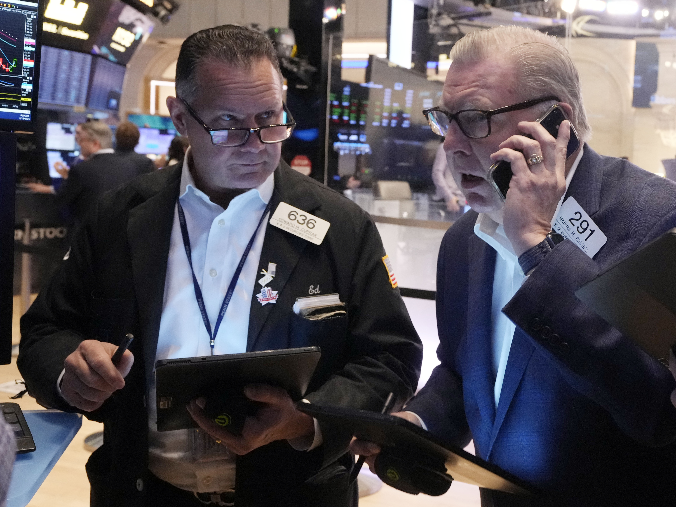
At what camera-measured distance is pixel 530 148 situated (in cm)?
131

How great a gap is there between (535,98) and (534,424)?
0.69 metres

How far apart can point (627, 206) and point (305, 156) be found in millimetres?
3971

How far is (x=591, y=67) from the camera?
14.7 ft

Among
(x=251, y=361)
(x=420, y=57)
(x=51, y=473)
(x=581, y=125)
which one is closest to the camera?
(x=251, y=361)

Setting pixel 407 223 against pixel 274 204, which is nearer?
pixel 274 204

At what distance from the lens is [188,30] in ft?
36.5

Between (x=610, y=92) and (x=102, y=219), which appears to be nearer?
(x=102, y=219)

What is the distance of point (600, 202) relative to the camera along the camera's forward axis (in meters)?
1.36

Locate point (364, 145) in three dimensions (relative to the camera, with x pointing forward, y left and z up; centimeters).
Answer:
(514, -21, 85)

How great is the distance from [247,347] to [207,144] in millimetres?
570

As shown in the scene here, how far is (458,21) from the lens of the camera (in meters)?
4.88

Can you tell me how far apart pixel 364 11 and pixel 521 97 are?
442 cm

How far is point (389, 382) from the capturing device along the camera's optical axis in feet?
5.34

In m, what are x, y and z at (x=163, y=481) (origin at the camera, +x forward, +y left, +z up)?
(1.68, 0.45, -0.59)

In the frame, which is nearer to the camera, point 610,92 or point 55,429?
point 55,429

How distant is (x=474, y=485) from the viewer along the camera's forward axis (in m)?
3.81

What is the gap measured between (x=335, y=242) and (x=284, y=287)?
0.19 metres

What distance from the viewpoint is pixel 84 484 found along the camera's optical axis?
3.60 meters

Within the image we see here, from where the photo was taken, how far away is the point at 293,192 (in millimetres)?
1797

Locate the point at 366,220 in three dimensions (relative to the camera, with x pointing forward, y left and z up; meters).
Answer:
(1.82, -0.08, 0.09)

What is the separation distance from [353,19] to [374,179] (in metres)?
1.22

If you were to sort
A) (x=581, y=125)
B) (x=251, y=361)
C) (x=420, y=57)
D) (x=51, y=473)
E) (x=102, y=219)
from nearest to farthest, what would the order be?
1. (x=251, y=361)
2. (x=581, y=125)
3. (x=102, y=219)
4. (x=51, y=473)
5. (x=420, y=57)
